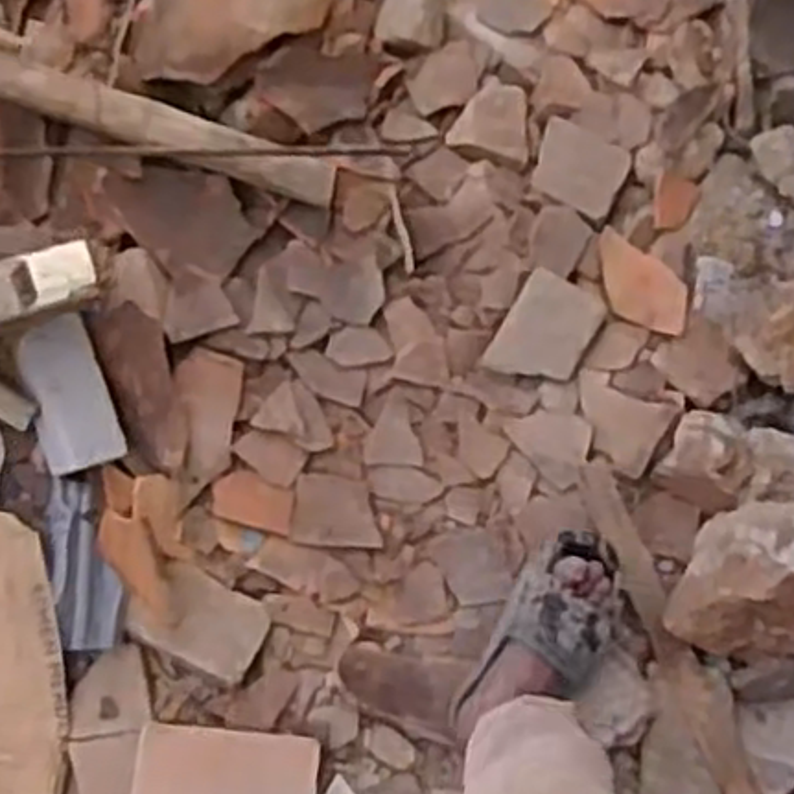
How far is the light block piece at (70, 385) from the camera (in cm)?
149.0
